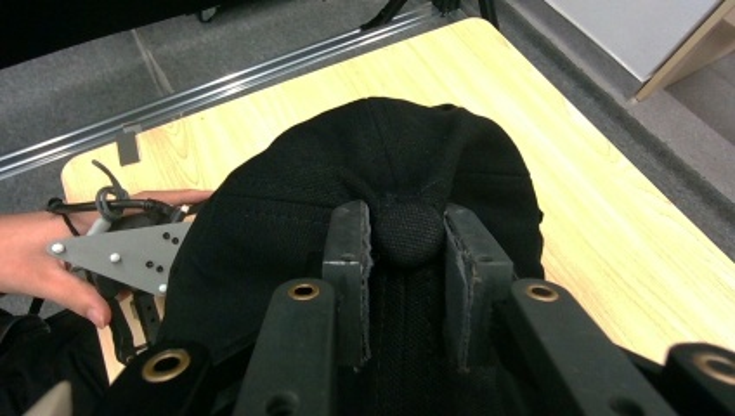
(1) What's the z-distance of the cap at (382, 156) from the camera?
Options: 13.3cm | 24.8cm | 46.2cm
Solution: 13.3cm
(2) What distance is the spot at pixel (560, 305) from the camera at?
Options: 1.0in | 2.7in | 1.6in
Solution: 2.7in
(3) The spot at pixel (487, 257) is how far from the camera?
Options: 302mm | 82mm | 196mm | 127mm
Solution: 82mm
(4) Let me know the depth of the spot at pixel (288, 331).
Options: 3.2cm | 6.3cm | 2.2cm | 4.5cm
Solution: 6.3cm
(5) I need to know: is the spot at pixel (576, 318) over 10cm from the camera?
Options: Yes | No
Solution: No
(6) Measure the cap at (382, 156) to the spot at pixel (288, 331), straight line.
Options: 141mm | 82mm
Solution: 82mm
